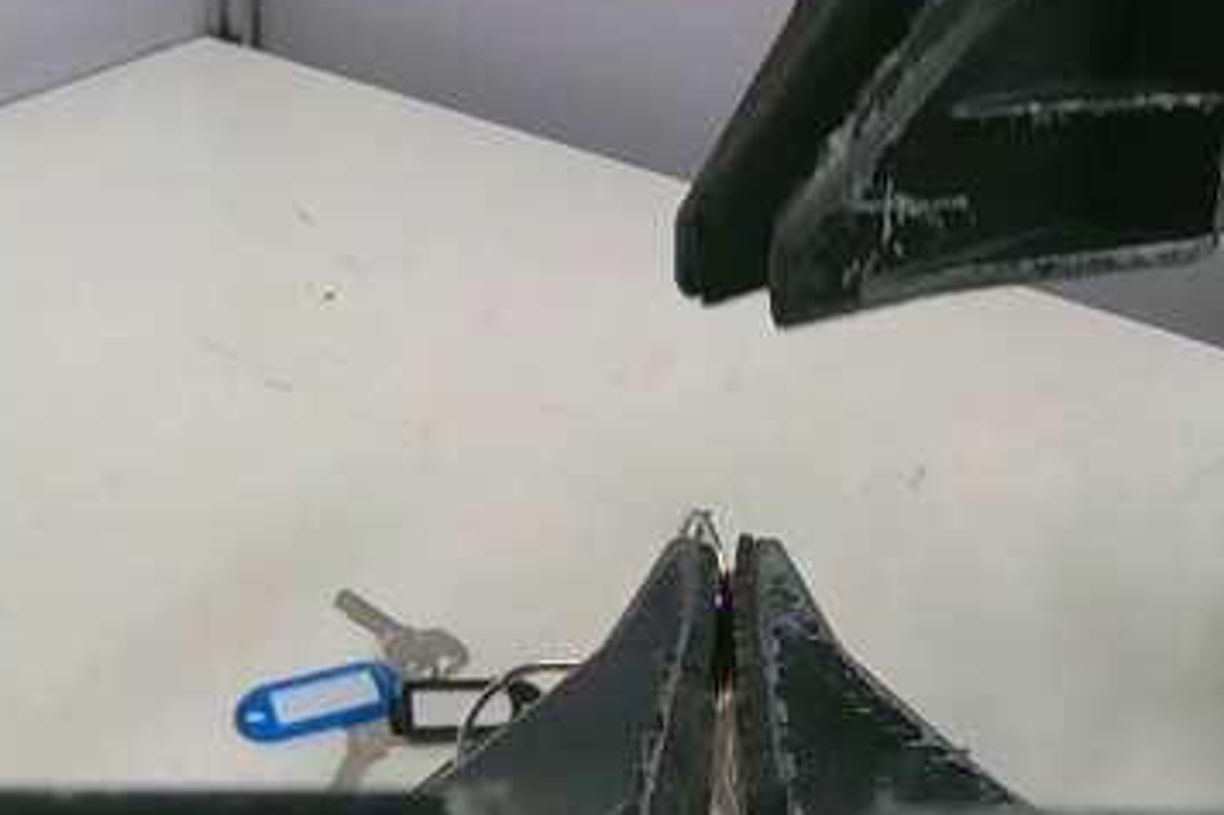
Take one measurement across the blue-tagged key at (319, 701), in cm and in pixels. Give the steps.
True size: about 5.0 cm
Opposite edges: (234, 721), (405, 682)
Size in the image = sqrt((405 - 234)^2 + (721 - 682)^2) = 175 px
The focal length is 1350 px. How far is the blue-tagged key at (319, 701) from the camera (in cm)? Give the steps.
Distance from the camera = focal length * true size / size in the image = 1350 * 5.0 / 175 = 38.6 cm
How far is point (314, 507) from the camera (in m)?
0.484
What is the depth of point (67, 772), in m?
0.375
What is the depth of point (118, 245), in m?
0.614
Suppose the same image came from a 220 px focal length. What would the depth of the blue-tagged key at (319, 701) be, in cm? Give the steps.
Distance from the camera = focal length * true size / size in the image = 220 * 5.0 / 175 = 6.3 cm
